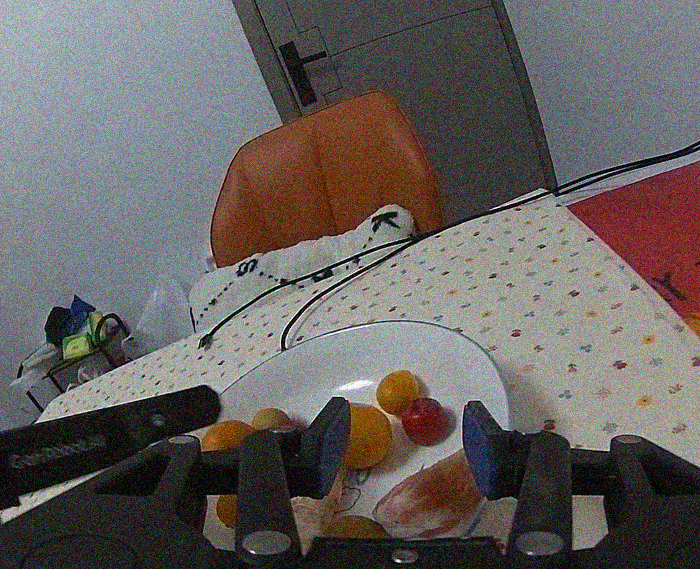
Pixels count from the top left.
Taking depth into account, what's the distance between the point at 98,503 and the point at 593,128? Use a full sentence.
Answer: A straight line from the point at 98,503 to the point at 593,128 would be 140.3 cm long.
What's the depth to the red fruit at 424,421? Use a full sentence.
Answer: From the lens, the red fruit at 424,421 is about 22.5 cm away.
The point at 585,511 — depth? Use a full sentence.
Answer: Seen from the camera, the point at 585,511 lies at a depth of 15.0 cm.
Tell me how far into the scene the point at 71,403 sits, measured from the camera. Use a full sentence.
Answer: Along the camera's viewing axis, the point at 71,403 is 51.6 cm out.
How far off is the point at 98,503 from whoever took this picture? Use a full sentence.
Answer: Relative to the camera, the point at 98,503 sits at a depth of 6.1 cm.
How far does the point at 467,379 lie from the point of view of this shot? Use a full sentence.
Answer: The distance from the camera to the point at 467,379 is 23.1 cm.
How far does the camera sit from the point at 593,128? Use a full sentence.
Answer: The distance between the lens and the point at 593,128 is 115.3 cm.
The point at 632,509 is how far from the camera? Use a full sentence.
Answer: Seen from the camera, the point at 632,509 lies at a depth of 5.7 cm.
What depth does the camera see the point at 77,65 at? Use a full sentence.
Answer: The point at 77,65 is at a depth of 143.3 cm.
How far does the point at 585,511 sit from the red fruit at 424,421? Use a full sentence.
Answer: The 3D distance between the red fruit at 424,421 and the point at 585,511 comes to 9.4 cm.
